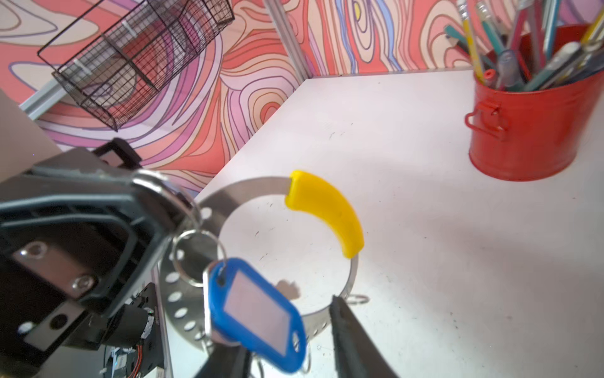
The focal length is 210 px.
Query: is the tagged key near <258, 314> further away than 0.2 metres from cam
Result: No
Query: closer to camera: point <389, 77> or point <91, 257>? Reply in plain English.
Result: Looking at point <389, 77> and point <91, 257>, what sits nearer the lens is point <91, 257>.
Query: Point <377, 103> closer than 1 metre to the lens?
Result: Yes
Query: Camera-wise, point <475, 280> or point <179, 109>, which is closer? Reply in plain English.
Result: Of the two, point <475, 280> and point <179, 109>, the one nearest the camera is point <475, 280>.
Query: Quick check: how far is point <389, 77> from the tagged key near <258, 314>? Reply in plain English.
Result: The estimated distance from the tagged key near <258, 314> to point <389, 77> is 0.581 metres.
